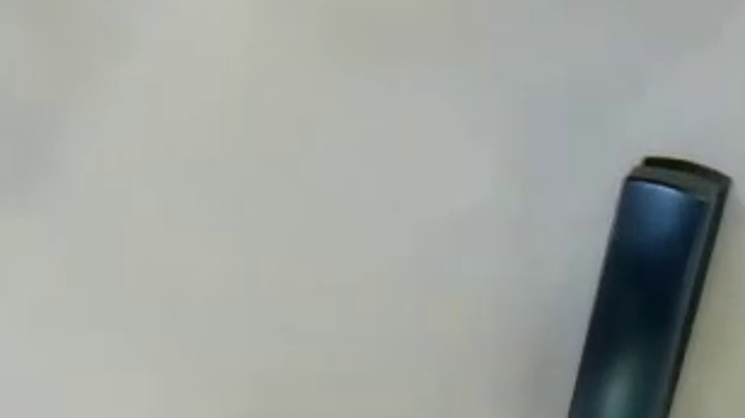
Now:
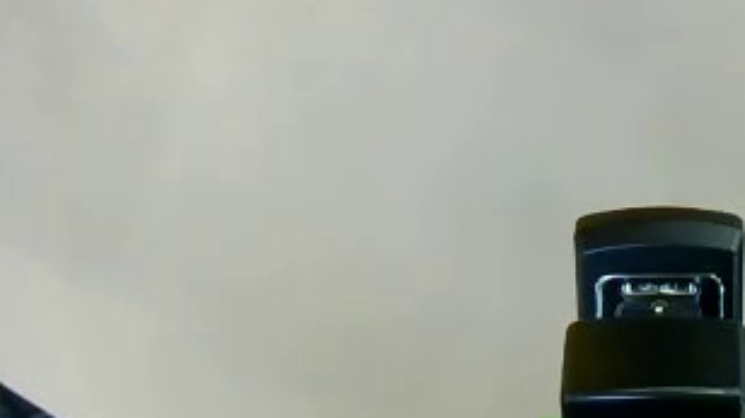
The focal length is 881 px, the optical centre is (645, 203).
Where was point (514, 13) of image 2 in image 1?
out of view
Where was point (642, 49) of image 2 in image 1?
[694, 36]
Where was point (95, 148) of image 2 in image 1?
[48, 60]
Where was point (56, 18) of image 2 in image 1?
out of view
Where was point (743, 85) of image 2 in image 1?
out of view
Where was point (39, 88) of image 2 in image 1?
out of view
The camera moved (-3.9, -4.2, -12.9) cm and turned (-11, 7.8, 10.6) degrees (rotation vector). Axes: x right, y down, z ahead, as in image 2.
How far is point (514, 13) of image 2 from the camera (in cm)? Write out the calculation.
In image 1: out of view, so can't triangulate
Depth ≈ 41.9 cm
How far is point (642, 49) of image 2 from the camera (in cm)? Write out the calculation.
In image 1: (694, 36)
Lens distortion: small
Without the rotation = (694, 36) rotated by (11, -7.8, -10.6) degrees = (524, -144)
Shift in y = -144 - 49 = -193 px
Pixels from centre = -144 - 203 = -347 px
Depth = (focal length × move down - pixels from centre × move ahead) / shift = (881 × (-4.2) - (-347) × (-12.9)) / (-193) = (-3700.2 - 4476.3) / (-193) = -8176.5 / (-193) = 42.4 cm
